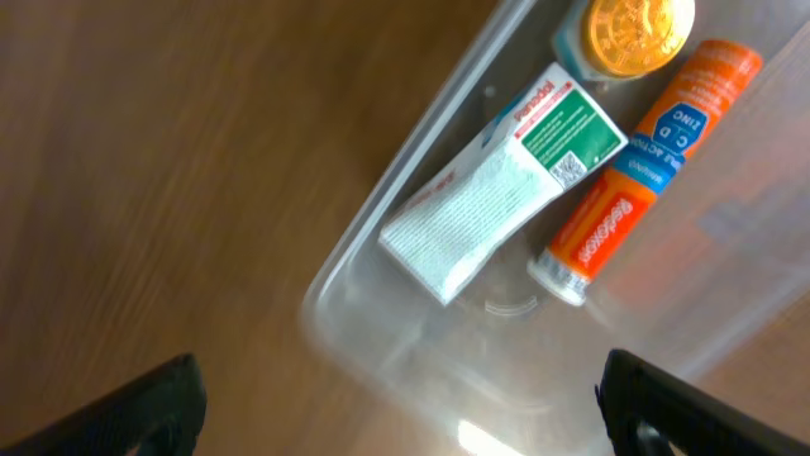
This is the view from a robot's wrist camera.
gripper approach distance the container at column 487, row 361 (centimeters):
13.5
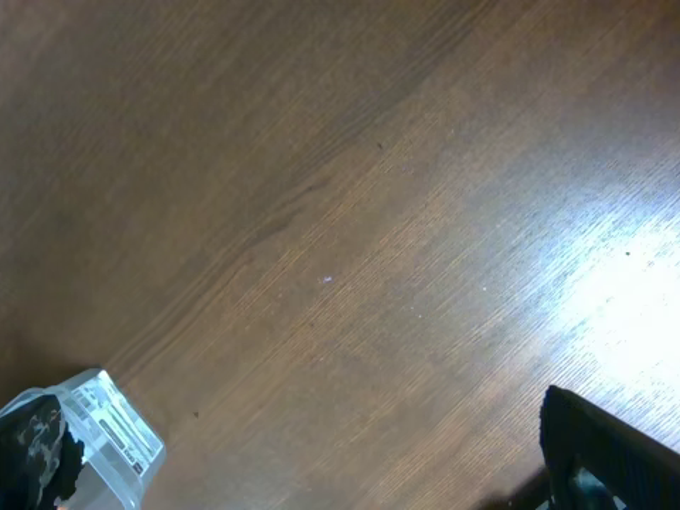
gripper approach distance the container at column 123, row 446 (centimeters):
20.2
